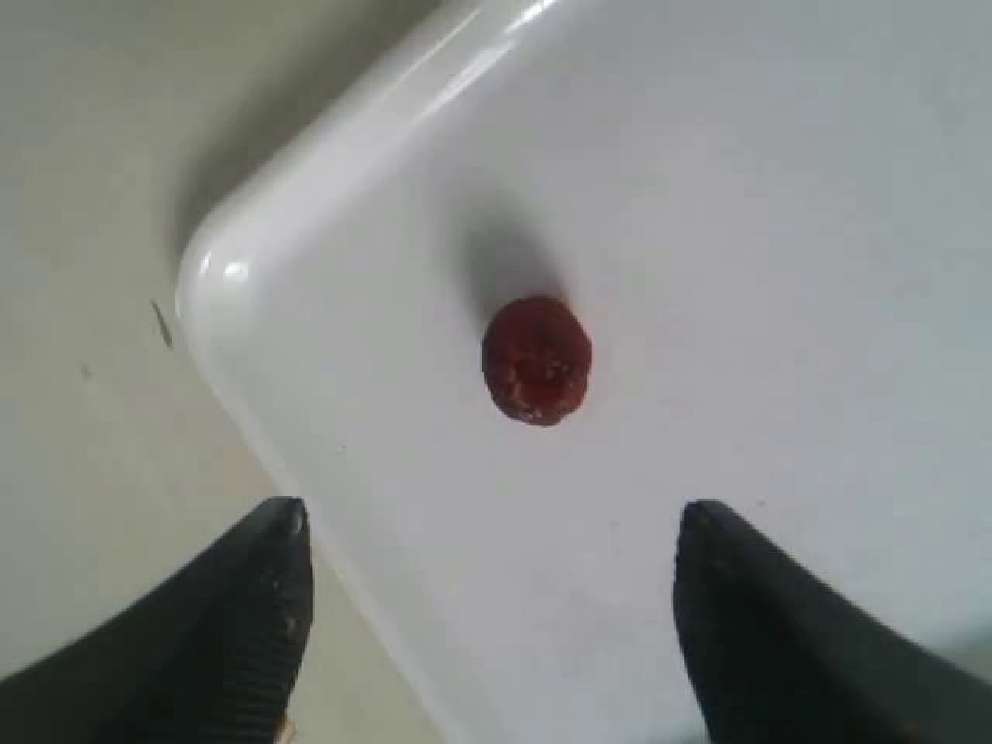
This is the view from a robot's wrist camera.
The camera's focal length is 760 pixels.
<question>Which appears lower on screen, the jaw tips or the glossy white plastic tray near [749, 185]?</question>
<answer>The jaw tips</answer>
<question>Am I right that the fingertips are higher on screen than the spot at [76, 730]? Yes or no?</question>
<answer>Yes</answer>
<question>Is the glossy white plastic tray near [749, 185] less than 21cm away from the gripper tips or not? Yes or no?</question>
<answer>Yes</answer>
